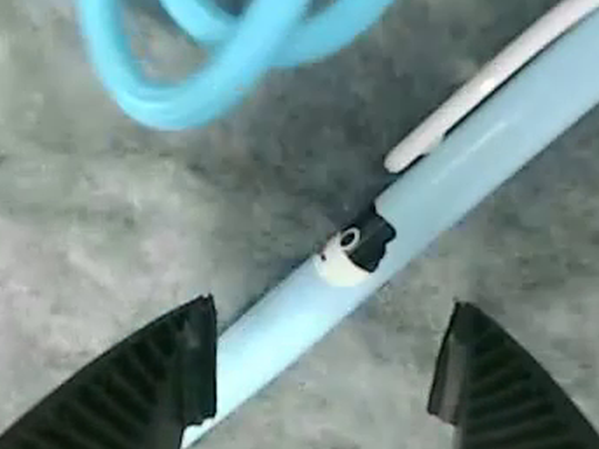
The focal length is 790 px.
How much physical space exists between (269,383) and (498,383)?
48 millimetres

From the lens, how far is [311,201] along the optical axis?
0.127 metres

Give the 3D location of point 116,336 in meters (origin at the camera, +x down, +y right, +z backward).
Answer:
(0.020, -0.032, -0.139)

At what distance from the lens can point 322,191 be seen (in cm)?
12.6

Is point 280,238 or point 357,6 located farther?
point 280,238

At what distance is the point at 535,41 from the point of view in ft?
0.377

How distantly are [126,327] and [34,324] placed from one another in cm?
1.6

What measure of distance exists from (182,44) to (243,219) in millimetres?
30

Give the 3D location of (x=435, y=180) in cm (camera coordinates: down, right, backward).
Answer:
(-0.7, 2.0, -11.8)

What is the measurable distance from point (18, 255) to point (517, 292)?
0.084 m

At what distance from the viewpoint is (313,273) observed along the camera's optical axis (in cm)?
12.8

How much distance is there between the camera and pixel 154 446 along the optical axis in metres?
0.100

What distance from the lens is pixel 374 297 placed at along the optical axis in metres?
0.135

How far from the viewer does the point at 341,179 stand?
12.5 cm

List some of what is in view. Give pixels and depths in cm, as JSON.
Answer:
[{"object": "pen", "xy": [481, 152], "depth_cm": 11.6}]

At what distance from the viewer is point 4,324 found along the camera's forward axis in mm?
138

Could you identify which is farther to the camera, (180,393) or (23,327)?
(23,327)
